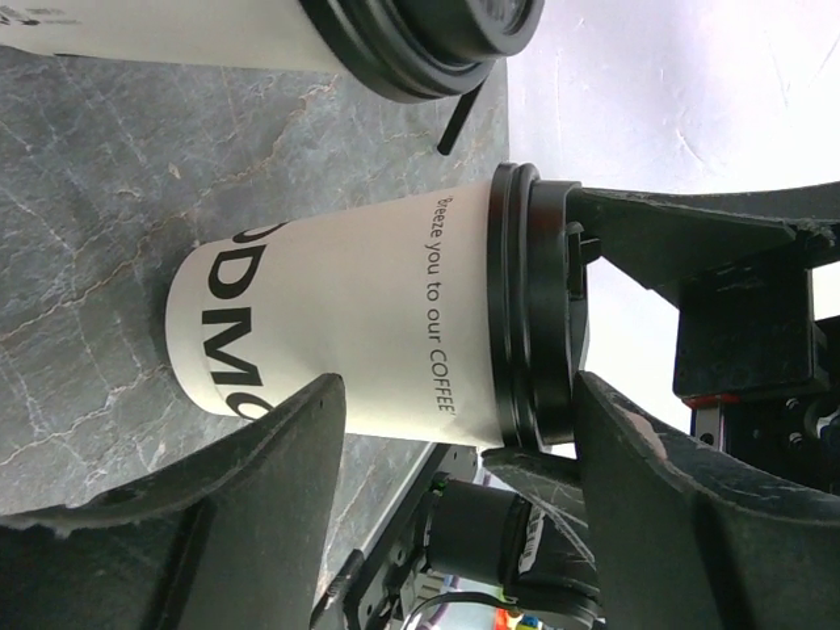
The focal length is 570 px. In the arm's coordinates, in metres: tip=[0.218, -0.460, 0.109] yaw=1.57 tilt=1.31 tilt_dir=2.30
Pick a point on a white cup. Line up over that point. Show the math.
White cup: at (358, 294)
Spot straight below the gripper: (455, 387)
Gap right in the picture ≈ -0.004 m
Gap up in the picture ≈ 0.024 m
Picture right, in the arm's axes = (cos(yaw), sin(yaw)) = (cos(1.57), sin(1.57)) = (0.001, 1.000)
Picture up, in the arm's axes = (-sin(yaw), cos(yaw)) = (-1.000, 0.001)
Move = gap right * picture right + gap up * picture up = -0.004 * (0.001, 1.000) + 0.024 * (-1.000, 0.001) = (-0.024, -0.004) m
New position = tip + move = (0.218, -0.460) + (-0.024, -0.004) = (0.194, -0.464) m
Distance to move = sqrt((-0.024)^2 + (-0.004)^2) = 0.024 m
Lined up before moving (within 0.02 m)? 0.024 >= 0.02, so no
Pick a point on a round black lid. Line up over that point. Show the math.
Round black lid: at (418, 46)
Spot straight below the gripper: (455, 387)
Gap right in the picture ≈ -0.053 m
Gap up in the picture ≈ 0.069 m
Picture right, in the arm's axes = (cos(yaw), sin(yaw)) = (cos(1.57), sin(1.57)) = (0.001, 1.000)
Picture up, in the arm's axes = (-sin(yaw), cos(yaw)) = (-1.000, 0.001)
Move = gap right * picture right + gap up * picture up = -0.053 * (0.001, 1.000) + 0.069 * (-1.000, 0.001) = (-0.069, -0.053) m
New position = tip + move = (0.218, -0.460) + (-0.069, -0.053) = (0.149, -0.513) m
Distance to move = sqrt((-0.069)^2 + (-0.053)^2) = 0.087 m
Lined up before moving (within 0.02 m)? 0.087 >= 0.02, so no
